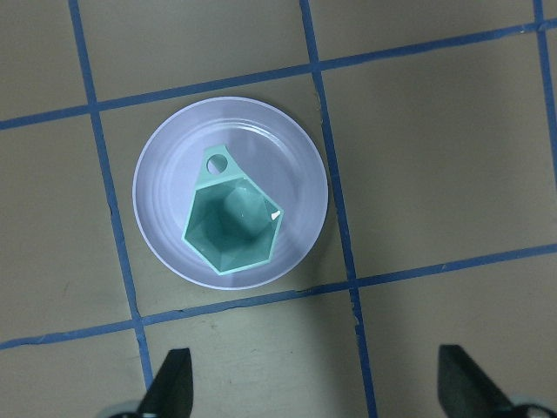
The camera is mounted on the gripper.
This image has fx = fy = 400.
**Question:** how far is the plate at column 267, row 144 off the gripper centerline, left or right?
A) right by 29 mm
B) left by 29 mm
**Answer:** B) left by 29 mm

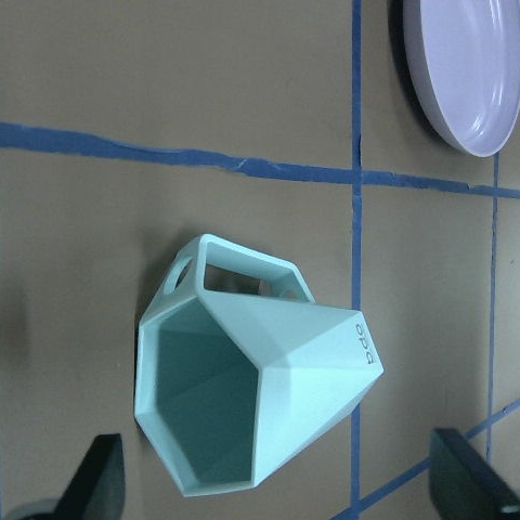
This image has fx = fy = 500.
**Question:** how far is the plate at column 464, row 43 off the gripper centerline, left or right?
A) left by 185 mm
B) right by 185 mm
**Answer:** B) right by 185 mm

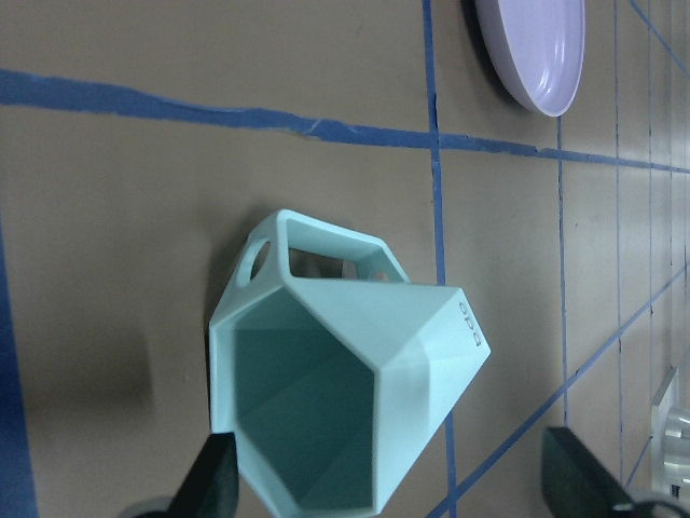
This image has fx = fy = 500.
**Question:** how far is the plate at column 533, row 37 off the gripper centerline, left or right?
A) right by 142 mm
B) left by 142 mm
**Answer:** A) right by 142 mm

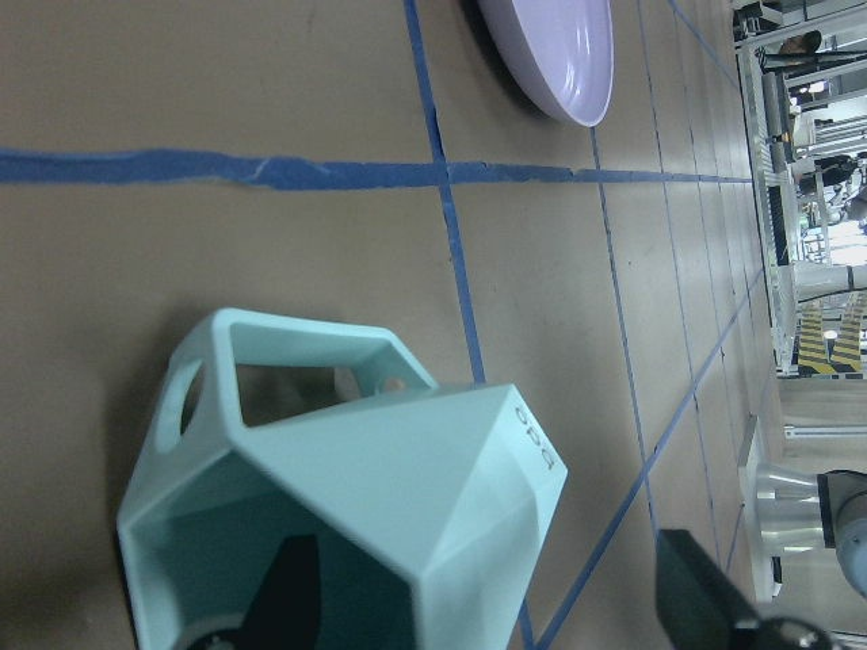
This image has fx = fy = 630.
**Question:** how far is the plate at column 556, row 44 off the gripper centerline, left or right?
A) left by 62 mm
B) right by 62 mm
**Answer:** B) right by 62 mm

